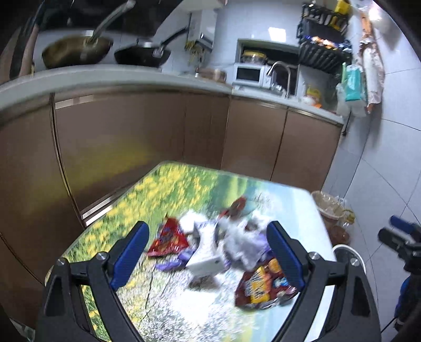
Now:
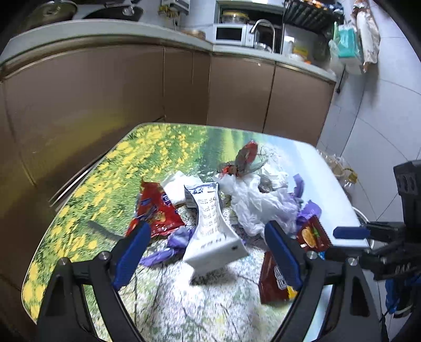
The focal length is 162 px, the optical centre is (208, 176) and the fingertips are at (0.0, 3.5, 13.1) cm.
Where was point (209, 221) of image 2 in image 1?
[206, 246]
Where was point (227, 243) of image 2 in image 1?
[213, 258]
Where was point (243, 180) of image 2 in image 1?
[234, 222]
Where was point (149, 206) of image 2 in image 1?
[168, 232]
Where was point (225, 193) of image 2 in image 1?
[222, 229]
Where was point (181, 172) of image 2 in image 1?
[193, 210]
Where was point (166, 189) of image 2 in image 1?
[181, 222]
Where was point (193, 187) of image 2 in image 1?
[200, 222]
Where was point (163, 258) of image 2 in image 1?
[173, 266]
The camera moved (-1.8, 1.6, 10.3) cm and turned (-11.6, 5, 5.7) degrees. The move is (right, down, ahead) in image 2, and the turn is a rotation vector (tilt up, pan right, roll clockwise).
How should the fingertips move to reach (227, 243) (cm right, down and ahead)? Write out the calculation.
Match in image 1: (213, 258)
Lens distortion: too large to triangulate
Depth by eye ≈ 12.2 cm
Right of the camera ≈ 1.5 cm
Down from the camera ≈ 5.3 cm
Offset = (right, down, depth) − fingertips = (1.5, 5.3, 12.2) − (0.0, 3.5, 13.1) = (1.5, 1.8, -0.9) cm
Between the fingers? maybe
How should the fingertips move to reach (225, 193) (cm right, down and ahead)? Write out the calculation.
Match in image 1: (222, 229)
Lens distortion: small
Corrected for the turn = (222, 229) rotated by (11.6, -5, -5.7) degrees = (211, 194)
Disparity in x = 211 − 225 = -14 px
Pixels from centre = 211 − 208 = 3 px
Depth = (focal length × move right − pixels from centre × move ahead) / disparity = (162 × (-1.8) − 3 × 10.3) / (-14) = (-291.6 − 30.9) / (-14) = -322.5 / (-14) = 23.0 cm
Right of the camera = (x − centre x) × depth / focal length = (225 − 208) × 23.0 / 162 = 2.4 cm
Down from the camera = (y − centre y) × depth / focal length = (193 − 176) × 23.0 / 162 = 2.4 cm
Offset = (right, down, depth) − fingertips = (2.4, 2.4, 23.0) − (0.0, 3.5, 13.1) = (2.4, -1.1, 9.9) cm
Between the fingers? no
